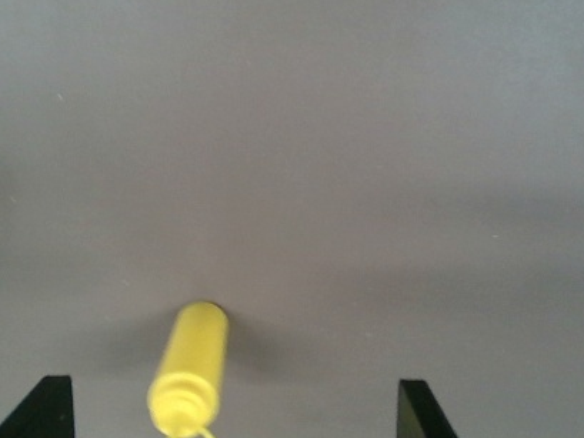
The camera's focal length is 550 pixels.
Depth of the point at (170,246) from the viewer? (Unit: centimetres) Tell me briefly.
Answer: 50.5 centimeters from the camera.
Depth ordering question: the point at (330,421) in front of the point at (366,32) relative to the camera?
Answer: no
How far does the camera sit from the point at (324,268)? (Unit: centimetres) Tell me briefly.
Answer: Looks like 51.7 centimeters.
